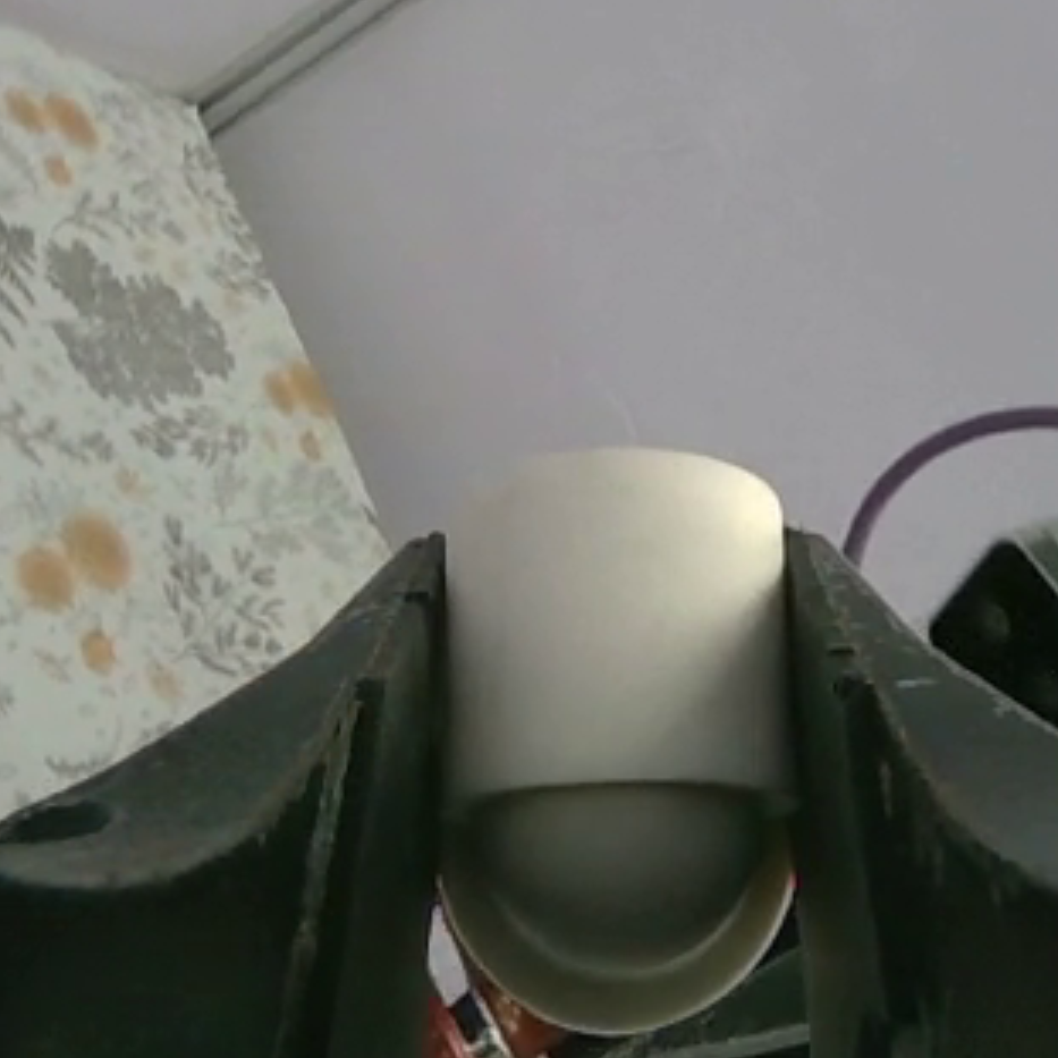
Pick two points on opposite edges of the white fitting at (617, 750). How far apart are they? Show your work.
Real size ≈ 5.5 cm
Edge pixels: (615, 1032), (621, 450)
Apparent size = sqrt((621 - 615)^2 + (1032 - 450)^2) = 582 px
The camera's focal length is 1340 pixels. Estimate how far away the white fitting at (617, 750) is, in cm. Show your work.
Depth = focal length * real size / apparent size = 1340 * 5.5 / 582 = 12.7 cm
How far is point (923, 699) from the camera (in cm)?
9.9
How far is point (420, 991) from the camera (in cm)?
11.2
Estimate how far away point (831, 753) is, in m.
0.10
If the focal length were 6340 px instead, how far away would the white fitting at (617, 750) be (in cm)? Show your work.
Depth = focal length * real size / apparent size = 6340 * 5.5 / 582 = 59.9 cm
